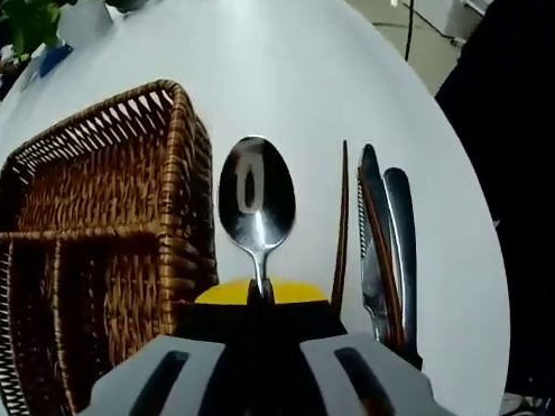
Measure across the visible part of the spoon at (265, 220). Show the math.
Physical size ≈ 4.0 cm
Opposite edges: (221, 220), (293, 220)
Apparent size = 293 − 221 = 72 px
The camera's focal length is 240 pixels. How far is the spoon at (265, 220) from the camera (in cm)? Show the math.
Distance = focal length × physical size / apparent size = 240 × 4.0 / 72 = 13.3 cm
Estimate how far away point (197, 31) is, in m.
0.265
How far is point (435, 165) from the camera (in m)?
0.131
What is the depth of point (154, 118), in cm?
16.1
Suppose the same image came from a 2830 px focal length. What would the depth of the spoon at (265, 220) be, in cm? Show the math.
Distance = focal length × physical size / apparent size = 2830 × 4.0 / 72 = 157.2 cm
